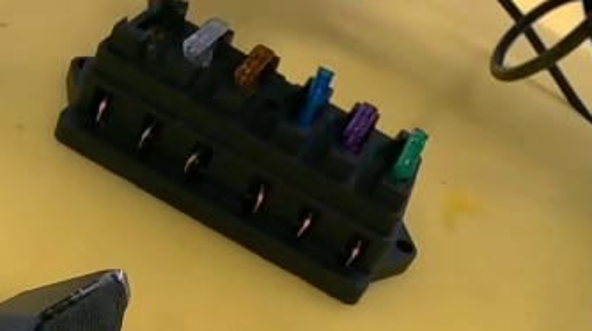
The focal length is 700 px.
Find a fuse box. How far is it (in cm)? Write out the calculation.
Pixel: (236, 153)
Opposite edges: (205, 225), (288, 80)
Apparent span = sqrt((288 - 205)**2 + (225 - 80)**2) = 167 px
Physical span ~ 4.7 cm
Distance from the camera = focal length * physical span / apparent span = 700 * 4.7 / 167 = 19.7 cm
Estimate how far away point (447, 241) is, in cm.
23.4
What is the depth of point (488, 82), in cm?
33.3
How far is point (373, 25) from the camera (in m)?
0.326
